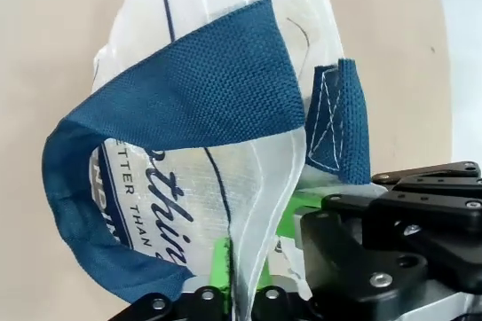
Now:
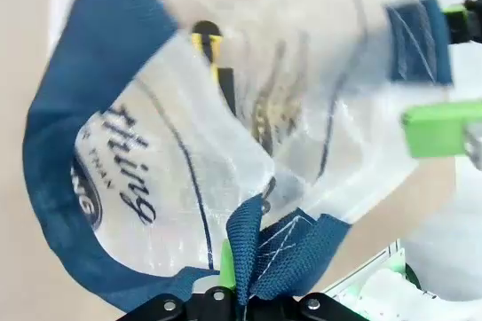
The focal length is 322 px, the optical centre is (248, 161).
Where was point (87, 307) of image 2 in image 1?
[79, 315]
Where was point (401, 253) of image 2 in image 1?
hidden
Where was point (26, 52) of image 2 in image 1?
[55, 52]
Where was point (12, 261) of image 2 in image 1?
[10, 261]
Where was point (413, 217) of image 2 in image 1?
hidden
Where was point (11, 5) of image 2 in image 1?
out of view
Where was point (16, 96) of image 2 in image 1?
[38, 96]
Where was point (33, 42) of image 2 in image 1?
[64, 42]
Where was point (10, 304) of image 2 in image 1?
[0, 302]
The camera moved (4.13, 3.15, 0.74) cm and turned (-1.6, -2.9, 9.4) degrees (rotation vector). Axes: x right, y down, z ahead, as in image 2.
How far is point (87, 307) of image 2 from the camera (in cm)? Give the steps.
Same point in image 1: (79, 315)
Lens distortion: too large to triangulate
Depth by eye ≈ 34.4 cm
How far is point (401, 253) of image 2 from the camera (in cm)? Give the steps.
Same point in image 1: hidden, so can't triangulate
Depth by eye ≈ 79.6 cm
